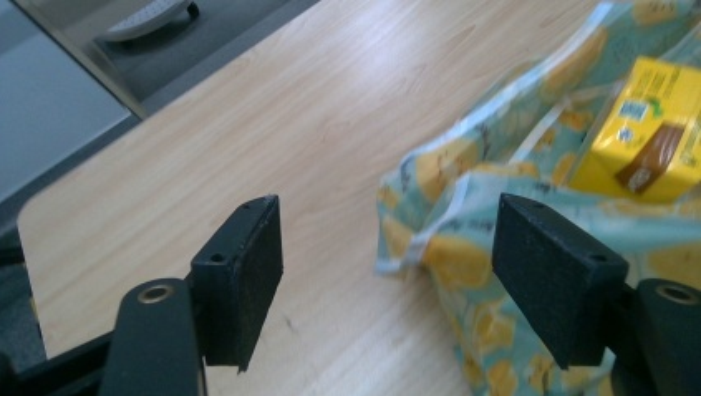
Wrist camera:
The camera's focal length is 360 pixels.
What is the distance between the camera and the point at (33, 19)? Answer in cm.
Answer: 96.5 cm
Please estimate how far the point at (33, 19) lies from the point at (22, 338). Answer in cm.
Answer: 87.2 cm
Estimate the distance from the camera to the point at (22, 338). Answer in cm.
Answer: 98.4 cm
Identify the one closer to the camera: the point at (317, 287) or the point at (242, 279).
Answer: The point at (242, 279)
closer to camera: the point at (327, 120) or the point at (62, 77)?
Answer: The point at (327, 120)
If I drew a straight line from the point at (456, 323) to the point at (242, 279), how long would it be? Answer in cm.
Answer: 17.3 cm
